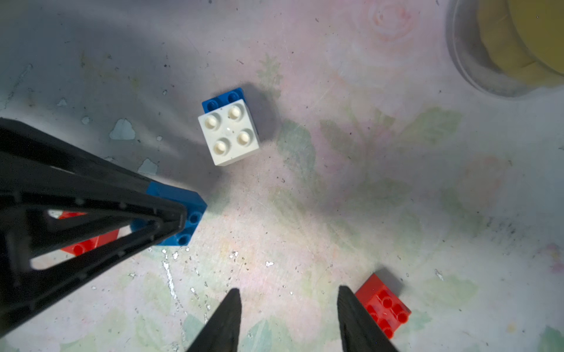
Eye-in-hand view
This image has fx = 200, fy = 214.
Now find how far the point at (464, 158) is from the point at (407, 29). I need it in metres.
Close to 0.115 m.

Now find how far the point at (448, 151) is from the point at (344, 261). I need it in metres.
Close to 0.127 m.

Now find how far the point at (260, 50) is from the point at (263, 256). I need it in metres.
Close to 0.166 m.

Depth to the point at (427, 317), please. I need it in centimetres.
Around 17.8 cm.

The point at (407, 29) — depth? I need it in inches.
Close to 6.6 in.

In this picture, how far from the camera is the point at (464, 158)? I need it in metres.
The camera is 0.173 m from the point at (464, 158).

